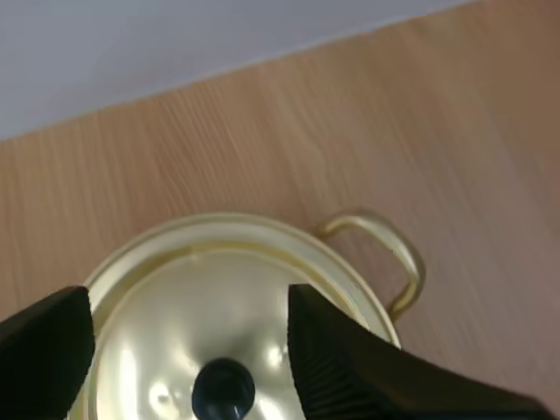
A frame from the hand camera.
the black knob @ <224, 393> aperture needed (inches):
1.1
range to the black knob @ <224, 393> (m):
0.160
